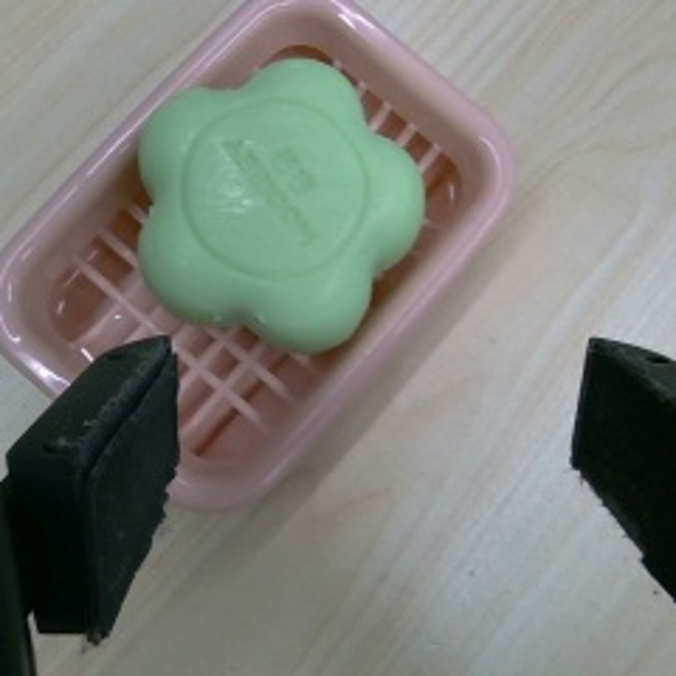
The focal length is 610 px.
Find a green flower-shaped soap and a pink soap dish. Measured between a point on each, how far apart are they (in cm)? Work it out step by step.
Green flower-shaped soap: at (280, 201), depth: about 12.7 cm
Pink soap dish: at (221, 390), depth: about 15.8 cm
Difference in the image plane: about 4.5 cm
Depth difference = 15.8 - 12.7 = 3.1 cm
Straight-line distance = sqrt(difference in the image plane^2 + depth difference^2) = sqrt(4.5^2 + 3.1^2) = 5.5 cm
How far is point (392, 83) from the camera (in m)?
0.159
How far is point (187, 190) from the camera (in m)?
0.126
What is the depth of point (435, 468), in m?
0.175
